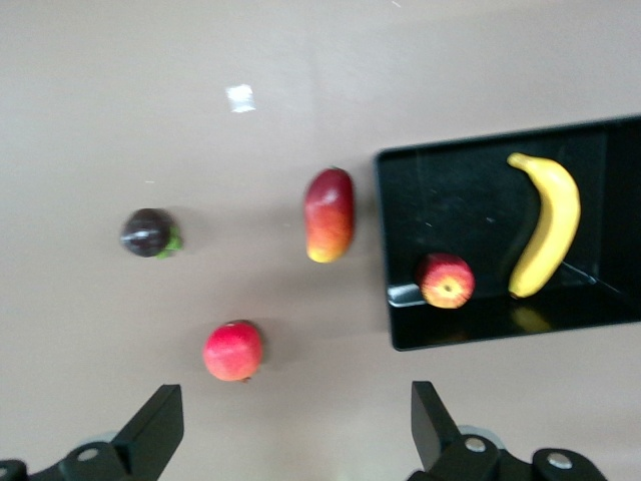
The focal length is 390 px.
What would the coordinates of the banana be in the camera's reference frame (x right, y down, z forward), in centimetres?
(29.0, -2.7, 50.1)
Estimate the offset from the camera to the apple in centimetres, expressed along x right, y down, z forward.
(15.4, 4.6, 48.7)
